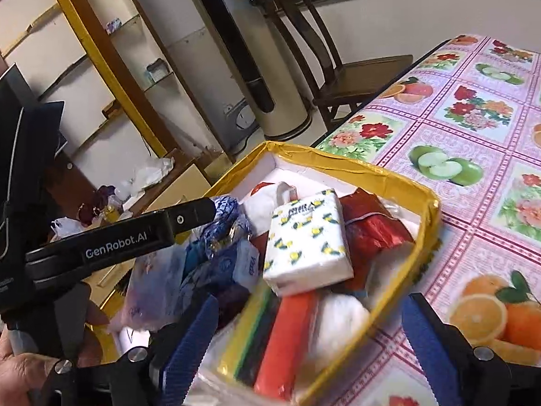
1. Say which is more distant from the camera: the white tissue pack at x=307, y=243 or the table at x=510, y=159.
table
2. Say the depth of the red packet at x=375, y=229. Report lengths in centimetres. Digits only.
20.7
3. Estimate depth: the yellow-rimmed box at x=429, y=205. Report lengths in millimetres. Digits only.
206
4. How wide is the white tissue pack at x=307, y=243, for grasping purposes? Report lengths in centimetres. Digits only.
5.5
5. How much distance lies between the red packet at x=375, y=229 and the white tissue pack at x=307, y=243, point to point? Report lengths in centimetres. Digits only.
5.7
